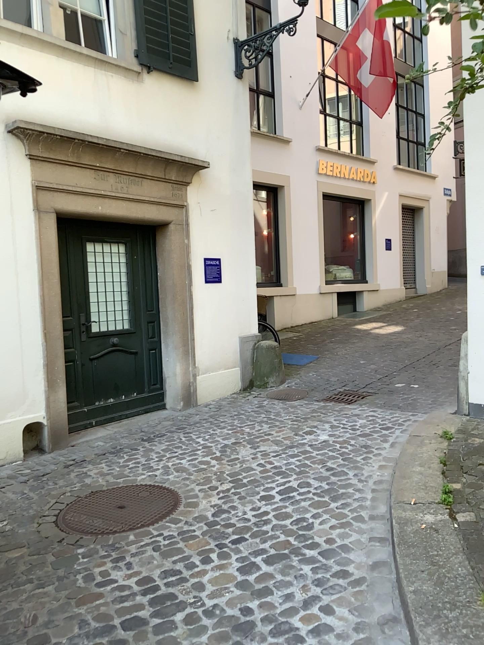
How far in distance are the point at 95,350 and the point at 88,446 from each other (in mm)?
892

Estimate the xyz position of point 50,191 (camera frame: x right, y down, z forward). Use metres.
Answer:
(-1.59, -1.07, 4.43)

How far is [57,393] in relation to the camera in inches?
176

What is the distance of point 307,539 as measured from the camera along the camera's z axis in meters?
2.69

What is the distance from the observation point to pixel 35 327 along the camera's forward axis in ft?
14.1

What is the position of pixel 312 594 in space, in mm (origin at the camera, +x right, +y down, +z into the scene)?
(289, 1138, 2232)

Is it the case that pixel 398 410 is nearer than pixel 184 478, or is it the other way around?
pixel 184 478

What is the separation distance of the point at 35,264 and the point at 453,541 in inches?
138

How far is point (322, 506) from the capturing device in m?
3.04

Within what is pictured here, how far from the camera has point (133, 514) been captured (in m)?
3.10

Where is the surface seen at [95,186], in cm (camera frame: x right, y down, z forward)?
(-129, -118, 472)

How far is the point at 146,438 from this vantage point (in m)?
4.61

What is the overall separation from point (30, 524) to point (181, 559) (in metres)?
1.06

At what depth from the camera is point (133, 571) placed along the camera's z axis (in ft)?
8.11

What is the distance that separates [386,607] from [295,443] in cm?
205

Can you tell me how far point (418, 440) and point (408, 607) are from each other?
1.97 m

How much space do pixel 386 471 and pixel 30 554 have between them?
2.13 metres

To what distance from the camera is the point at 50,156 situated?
4391mm

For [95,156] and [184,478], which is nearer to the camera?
[184,478]

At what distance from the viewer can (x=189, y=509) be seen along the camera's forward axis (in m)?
3.15
